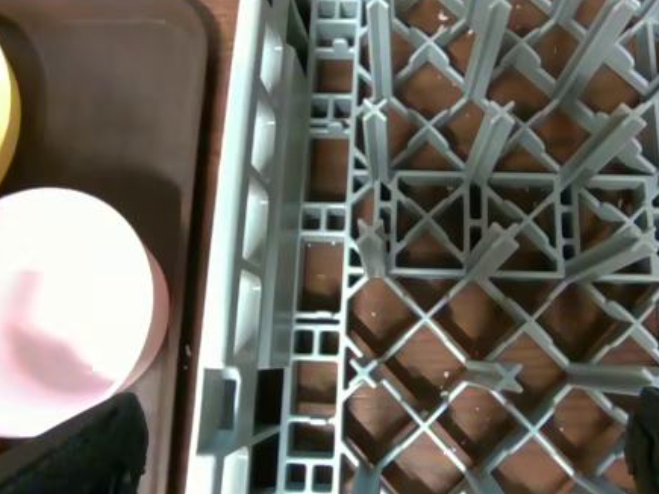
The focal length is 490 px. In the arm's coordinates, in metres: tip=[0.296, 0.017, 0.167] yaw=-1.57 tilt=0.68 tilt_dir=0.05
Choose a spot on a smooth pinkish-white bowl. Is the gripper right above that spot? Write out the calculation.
Smooth pinkish-white bowl: pixel (38, 318)
Going straight down, the gripper lands at: (392, 399)
Gap right in the picture ≈ -0.200 m
Gap up in the picture ≈ 0.041 m
Picture right, in the arm's axes = (cos(yaw), sin(yaw)) = (cos(-1.57), sin(-1.57)) = (0.001, -1.000)
Picture up, in the arm's axes = (-sin(yaw), cos(yaw)) = (1.000, 0.001)
Move = gap right · picture right + gap up · picture up = -0.200 · (0.001, -1.000) + 0.041 · (1.000, 0.001) = (0.041, 0.200) m
New position = tip + move = (0.296, 0.017) + (0.041, 0.200) = (0.337, 0.217) m
Length of the move = √(0.041² + 0.200²) = 0.204 m
Lined up (within 0.02 m)? 0.204 ≥ 0.02, so no
